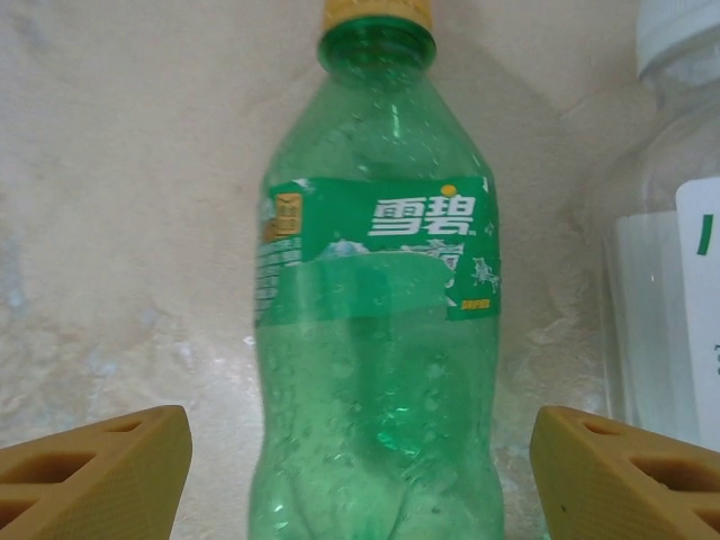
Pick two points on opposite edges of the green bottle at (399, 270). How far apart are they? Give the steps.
Real span ≈ 5.6 cm
Opposite edges: (257, 270), (500, 270)
Apparent span = 500 - 257 = 243 px
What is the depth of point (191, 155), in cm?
16.0
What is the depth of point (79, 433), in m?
0.077
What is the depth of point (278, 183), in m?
0.096
